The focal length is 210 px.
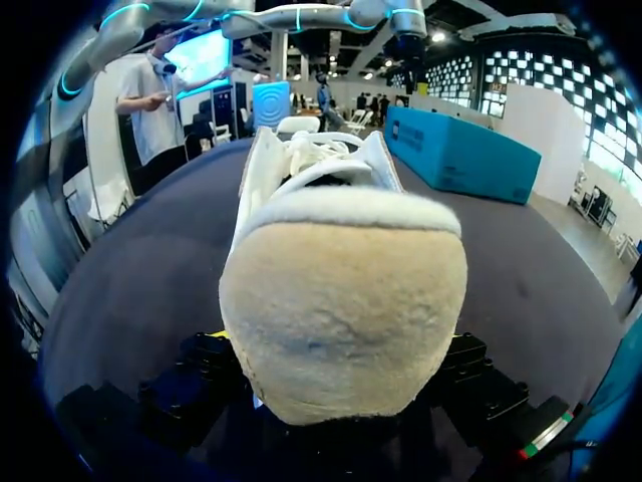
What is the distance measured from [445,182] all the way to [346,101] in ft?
20.214

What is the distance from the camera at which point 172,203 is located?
28.9 centimetres

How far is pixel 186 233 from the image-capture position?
21.9cm

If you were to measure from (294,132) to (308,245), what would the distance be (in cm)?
184.5

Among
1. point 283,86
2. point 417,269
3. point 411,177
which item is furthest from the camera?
point 283,86

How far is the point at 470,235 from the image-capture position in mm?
235

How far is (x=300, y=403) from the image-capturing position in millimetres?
50

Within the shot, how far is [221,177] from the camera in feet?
1.225

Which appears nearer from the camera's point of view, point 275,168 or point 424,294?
point 424,294

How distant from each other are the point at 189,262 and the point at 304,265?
19.7 cm

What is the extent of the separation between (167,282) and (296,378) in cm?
18.7

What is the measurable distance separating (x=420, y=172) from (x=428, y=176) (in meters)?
0.037

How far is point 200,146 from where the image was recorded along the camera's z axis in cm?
254.6

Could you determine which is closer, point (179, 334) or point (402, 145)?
point (179, 334)

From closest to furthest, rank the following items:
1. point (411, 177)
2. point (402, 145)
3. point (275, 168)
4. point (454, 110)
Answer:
point (275, 168), point (411, 177), point (402, 145), point (454, 110)

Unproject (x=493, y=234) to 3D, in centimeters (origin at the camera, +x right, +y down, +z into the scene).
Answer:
(22.5, -1.8, 24.0)

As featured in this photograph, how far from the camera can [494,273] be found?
18.0 cm

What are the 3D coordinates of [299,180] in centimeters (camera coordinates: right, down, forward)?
(-1.7, -3.2, 9.8)

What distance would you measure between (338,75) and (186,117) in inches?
174.45

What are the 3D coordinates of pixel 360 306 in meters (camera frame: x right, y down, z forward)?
(0.006, 0.013, 0.045)

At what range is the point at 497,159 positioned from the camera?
292 millimetres

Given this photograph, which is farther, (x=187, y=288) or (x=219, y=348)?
(x=187, y=288)

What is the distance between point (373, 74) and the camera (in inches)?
184.61
